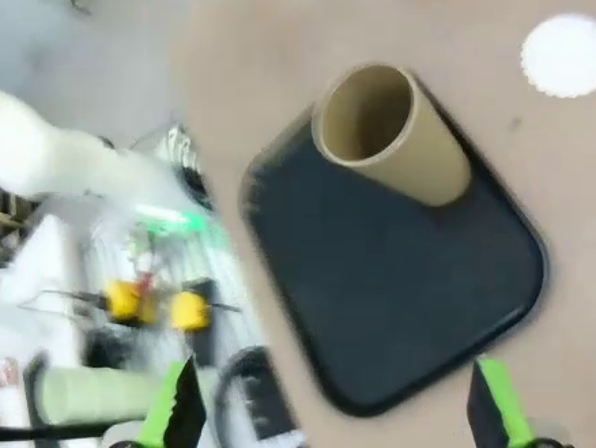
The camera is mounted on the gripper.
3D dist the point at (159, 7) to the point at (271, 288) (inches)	107.2
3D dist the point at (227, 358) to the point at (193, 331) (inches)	3.2
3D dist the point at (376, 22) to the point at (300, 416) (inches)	18.7
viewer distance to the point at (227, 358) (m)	0.776
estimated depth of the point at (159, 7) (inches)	108.0
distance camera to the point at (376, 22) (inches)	22.7
